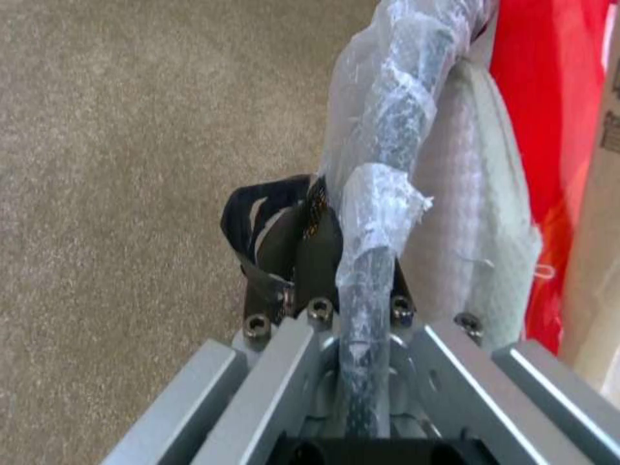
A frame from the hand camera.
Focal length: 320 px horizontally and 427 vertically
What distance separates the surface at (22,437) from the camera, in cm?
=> 28.2 cm
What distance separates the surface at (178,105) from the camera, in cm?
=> 45.2 cm
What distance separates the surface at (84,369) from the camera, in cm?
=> 31.5 cm
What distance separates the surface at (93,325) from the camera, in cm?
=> 33.0 cm
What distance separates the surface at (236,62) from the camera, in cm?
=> 52.4 cm
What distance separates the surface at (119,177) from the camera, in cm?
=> 38.6 cm
